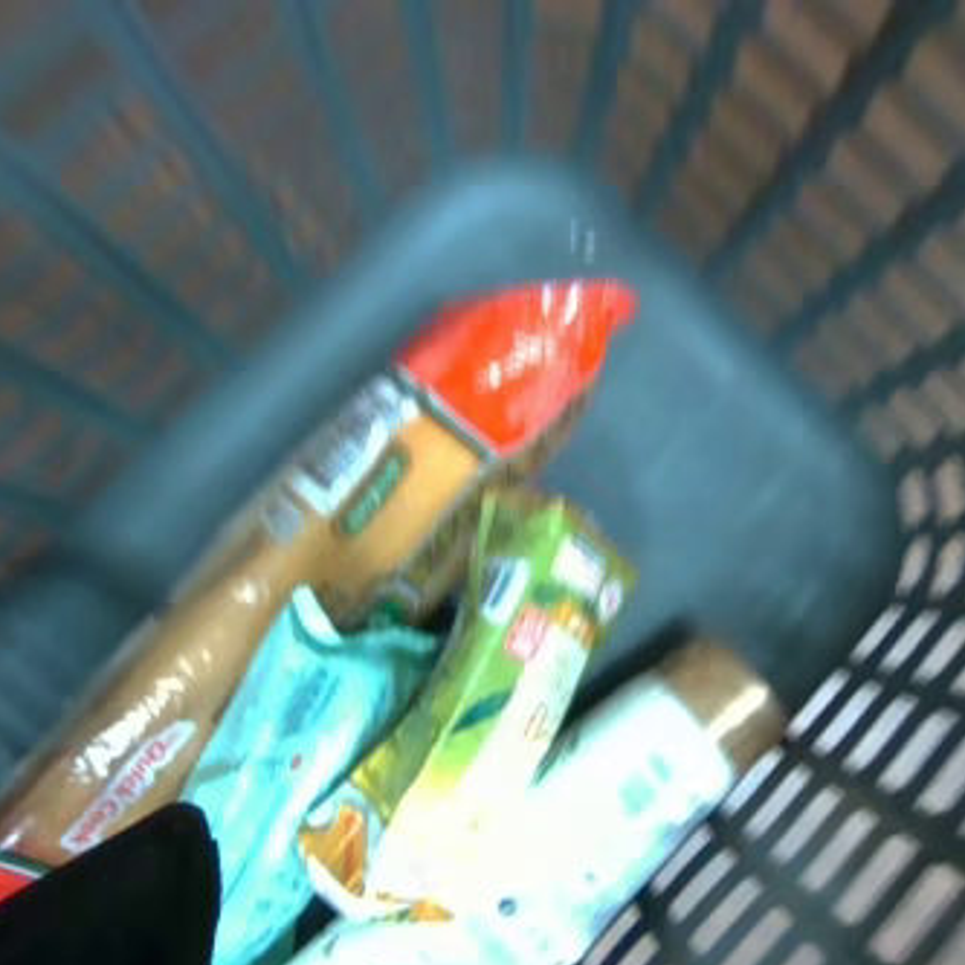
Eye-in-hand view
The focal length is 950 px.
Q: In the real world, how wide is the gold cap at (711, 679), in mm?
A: 25mm
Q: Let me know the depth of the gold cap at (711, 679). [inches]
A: 12.7in
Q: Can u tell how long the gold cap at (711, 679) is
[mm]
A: 46mm
